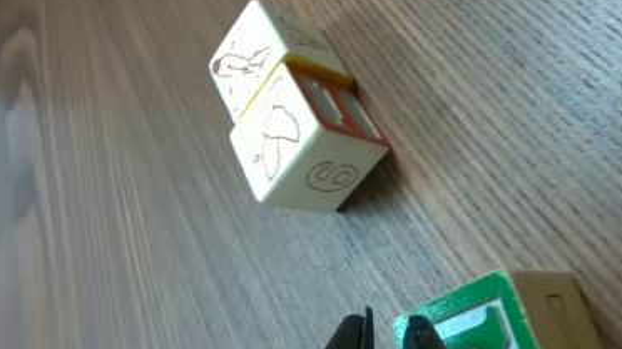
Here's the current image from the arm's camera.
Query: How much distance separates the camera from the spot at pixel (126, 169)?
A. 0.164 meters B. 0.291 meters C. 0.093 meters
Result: B. 0.291 meters
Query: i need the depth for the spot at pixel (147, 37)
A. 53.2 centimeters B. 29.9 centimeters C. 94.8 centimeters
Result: B. 29.9 centimeters
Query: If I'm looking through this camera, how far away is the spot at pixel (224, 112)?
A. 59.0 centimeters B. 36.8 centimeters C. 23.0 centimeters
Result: C. 23.0 centimeters
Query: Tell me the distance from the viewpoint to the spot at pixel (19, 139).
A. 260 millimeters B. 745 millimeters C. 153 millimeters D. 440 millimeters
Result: D. 440 millimeters
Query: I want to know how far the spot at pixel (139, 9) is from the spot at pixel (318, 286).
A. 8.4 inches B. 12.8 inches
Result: A. 8.4 inches
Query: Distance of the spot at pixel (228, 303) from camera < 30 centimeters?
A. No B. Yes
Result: B. Yes
